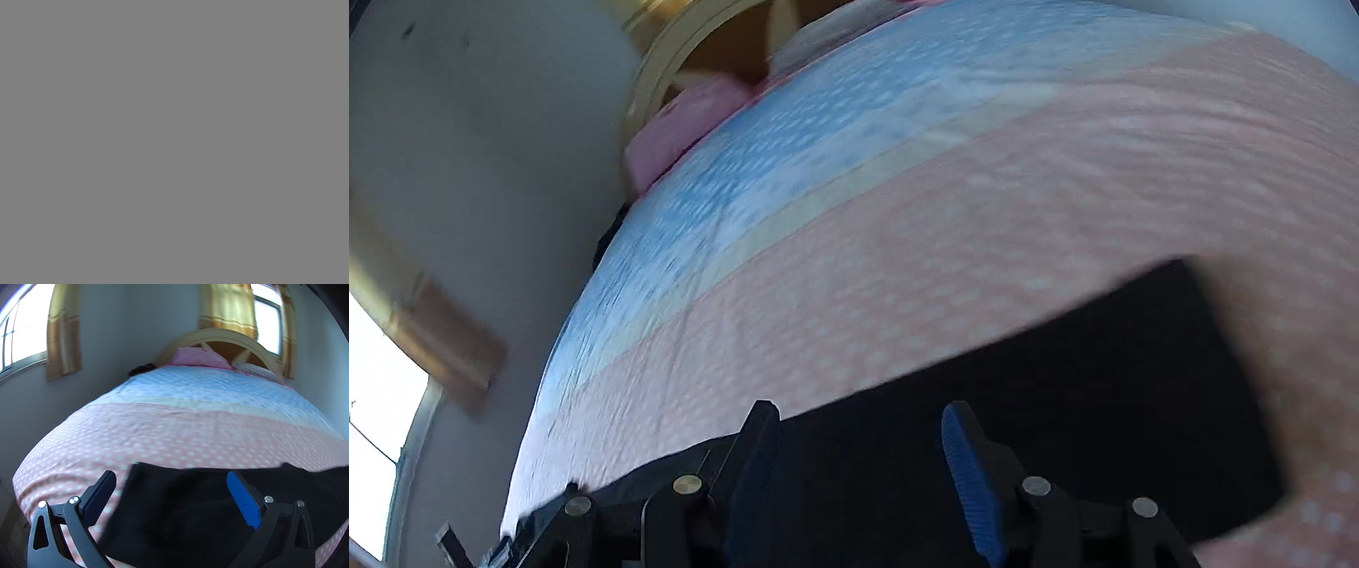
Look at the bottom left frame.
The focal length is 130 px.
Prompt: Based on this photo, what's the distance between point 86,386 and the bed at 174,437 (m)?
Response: 1.348

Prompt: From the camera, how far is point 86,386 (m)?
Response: 1.140

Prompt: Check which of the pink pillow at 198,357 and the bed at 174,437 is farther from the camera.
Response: pink pillow

